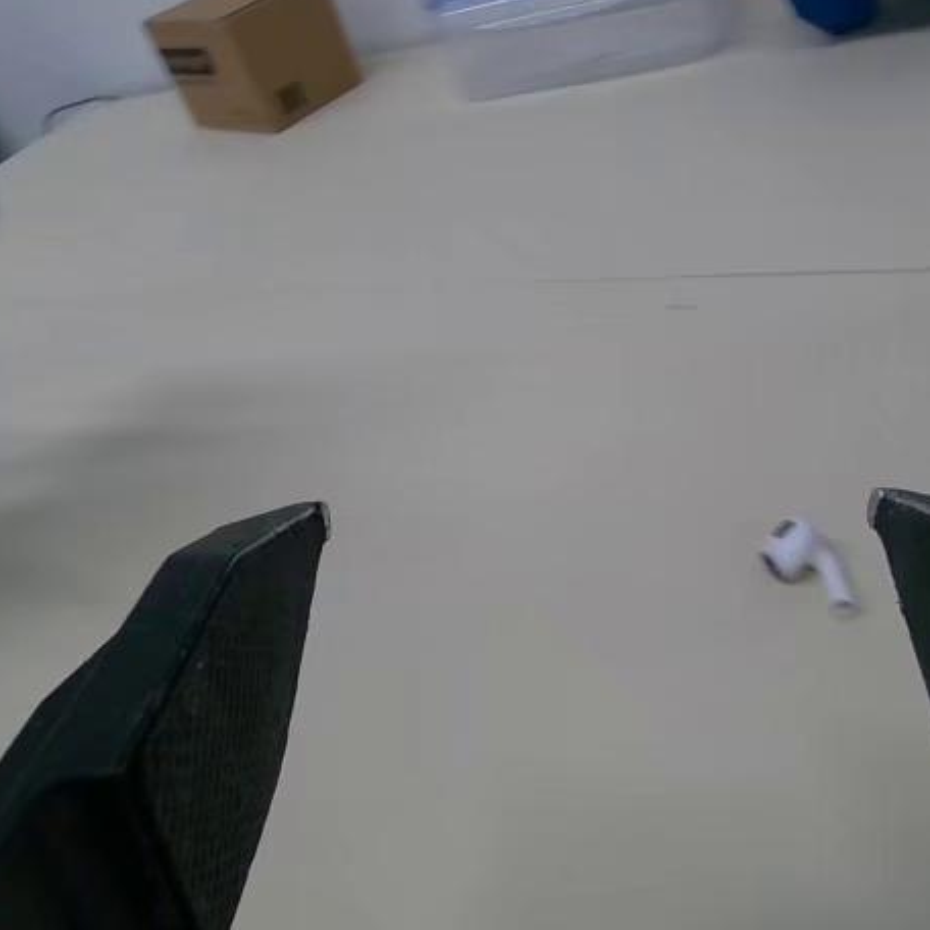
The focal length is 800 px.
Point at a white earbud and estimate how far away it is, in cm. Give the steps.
Location: (794, 553)
Edge pixels: (773, 531), (853, 610)
Apparent size = sqrt((853 - 773)^2 + (610 - 531)^2) = 112 px
Physical size: about 2.8 cm
Distance from the camera = focal length * physical size / apparent size = 800 * 2.8 / 112 = 20.0 cm
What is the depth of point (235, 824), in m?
0.070
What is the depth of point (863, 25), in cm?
47.4
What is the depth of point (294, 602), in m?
0.090
